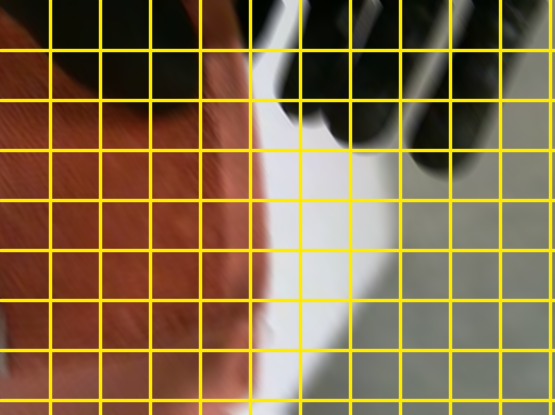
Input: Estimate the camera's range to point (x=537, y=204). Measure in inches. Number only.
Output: 22.4
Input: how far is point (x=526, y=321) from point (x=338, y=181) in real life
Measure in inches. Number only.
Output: 12.3
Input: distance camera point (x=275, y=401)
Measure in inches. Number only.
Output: 15.0
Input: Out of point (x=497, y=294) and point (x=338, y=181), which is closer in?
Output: point (x=338, y=181)
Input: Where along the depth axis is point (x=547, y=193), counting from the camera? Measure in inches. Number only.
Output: 22.1
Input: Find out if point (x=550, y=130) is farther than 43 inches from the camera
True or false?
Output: false
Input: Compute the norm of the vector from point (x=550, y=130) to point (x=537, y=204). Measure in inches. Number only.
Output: 3.3
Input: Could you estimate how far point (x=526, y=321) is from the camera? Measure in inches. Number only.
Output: 24.5
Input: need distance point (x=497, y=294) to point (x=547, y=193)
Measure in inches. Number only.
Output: 5.6
